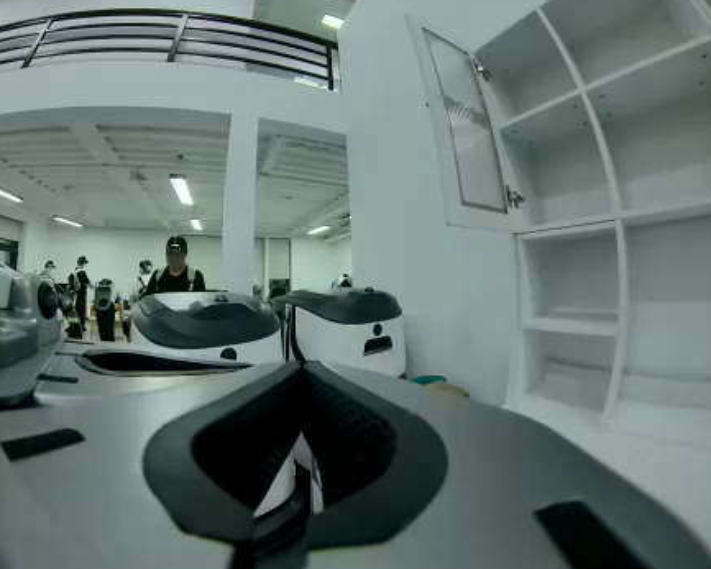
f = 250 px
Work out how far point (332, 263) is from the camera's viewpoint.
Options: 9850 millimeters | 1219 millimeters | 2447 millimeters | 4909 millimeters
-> 4909 millimeters
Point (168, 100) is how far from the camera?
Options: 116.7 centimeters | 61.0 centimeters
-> 116.7 centimeters
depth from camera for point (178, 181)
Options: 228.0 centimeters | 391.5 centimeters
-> 228.0 centimeters
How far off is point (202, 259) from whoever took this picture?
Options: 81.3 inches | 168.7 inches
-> 168.7 inches
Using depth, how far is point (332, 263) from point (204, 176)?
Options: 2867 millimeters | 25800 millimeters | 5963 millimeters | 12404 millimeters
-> 2867 millimeters
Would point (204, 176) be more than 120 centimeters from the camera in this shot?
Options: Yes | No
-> Yes
